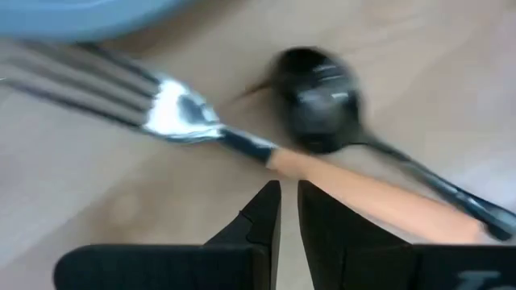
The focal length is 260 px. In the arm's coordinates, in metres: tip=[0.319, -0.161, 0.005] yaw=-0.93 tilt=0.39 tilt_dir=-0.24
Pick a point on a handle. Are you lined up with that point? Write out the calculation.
Handle: pixel (430, 220)
Spot straight below the gripper: (275, 187)
Error right in the picture: about 0.072 m
Error up in the picture: about -0.017 m
Picture right, in the arm's axes = (cos(yaw), sin(yaw)) = (cos(-0.93), sin(-0.93)) = (0.598, -0.802)
Picture up, in the arm's axes = (-sin(yaw), cos(yaw)) = (0.802, 0.598)
Move = error right * picture right + error up * picture up = 0.072 * (0.598, -0.802) + (-0.017) * (0.802, 0.598) = (0.029, -0.068) m
Goal = tip + move = (0.319, -0.161) + (0.029, -0.068) = (0.348, -0.229) m
Length of the move = sqrt(0.029^2 + (-0.068)^2) = 0.074 m
Lined up (within 0.02 m)? 0.074 >= 0.02, so no
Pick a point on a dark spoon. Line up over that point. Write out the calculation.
Dark spoon: pixel (314, 81)
Spot straight below the gripper: (275, 187)
Error right in the picture: about 0.010 m
Error up in the picture: about 0.046 m
Picture right, in the arm's axes = (cos(yaw), sin(yaw)) = (cos(-0.93), sin(-0.93)) = (0.598, -0.802)
Picture up, in the arm's axes = (-sin(yaw), cos(yaw)) = (0.802, 0.598)
Move = error right * picture right + error up * picture up = 0.010 * (0.598, -0.802) + 0.046 * (0.802, 0.598) = (0.043, 0.019) m
Goal = tip + move = (0.319, -0.161) + (0.043, 0.019) = (0.362, -0.142) m
Length of the move = sqrt(0.043^2 + 0.019^2) = 0.047 m
Already lined up (within 0.02 m)? 0.047 >= 0.02, so no
